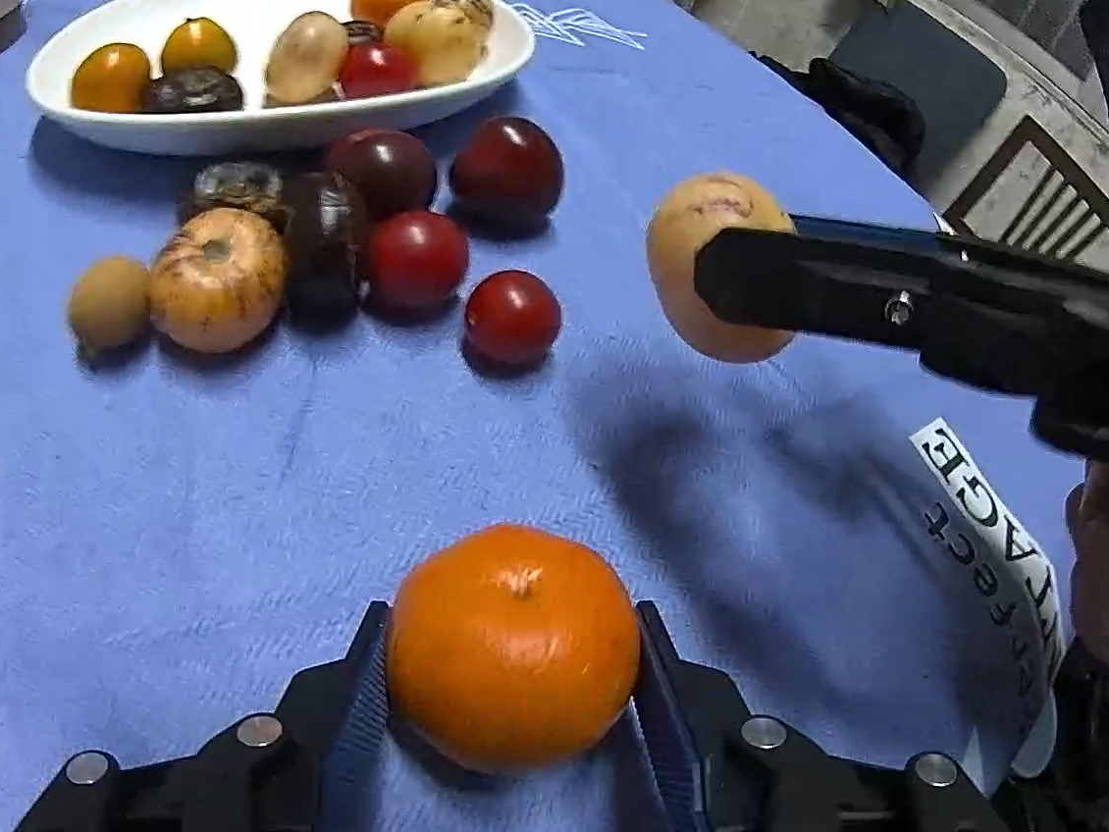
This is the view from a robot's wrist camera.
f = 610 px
Q1. Give the pixel coordinates of the orange tangerine. If something is missing from the image, reply "absent".
A1. (511,645)

Q2. Find the depth of the blue tablecloth at (118,541). If something is missing from the image, reply "absent".
A2. 0.121 meters

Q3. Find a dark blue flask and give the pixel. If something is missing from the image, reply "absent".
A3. absent

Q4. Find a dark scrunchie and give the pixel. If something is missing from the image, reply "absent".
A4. absent

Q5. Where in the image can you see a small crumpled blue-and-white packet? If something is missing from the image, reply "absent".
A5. absent

